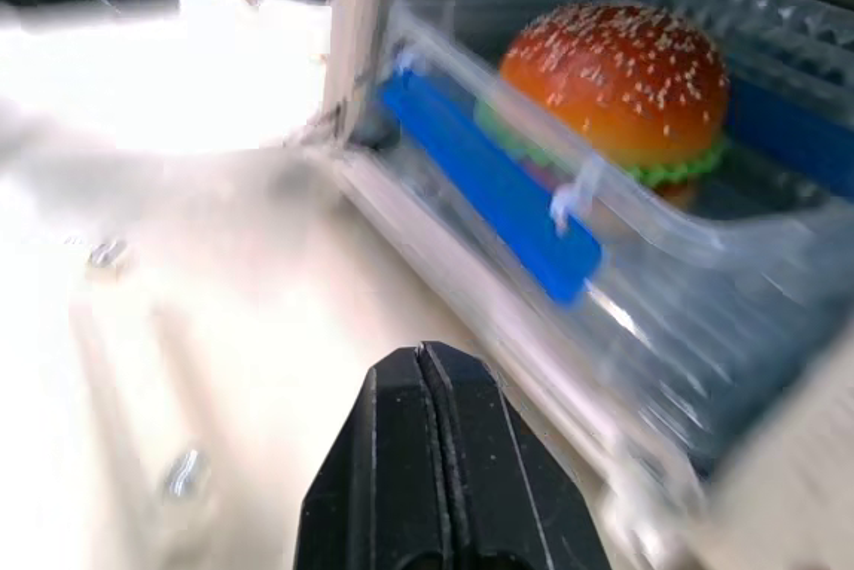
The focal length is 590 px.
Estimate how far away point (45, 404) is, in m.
0.19
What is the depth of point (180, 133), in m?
0.36
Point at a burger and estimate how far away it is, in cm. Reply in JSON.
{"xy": [615, 78], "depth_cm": 22.4}
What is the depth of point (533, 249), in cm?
20.3
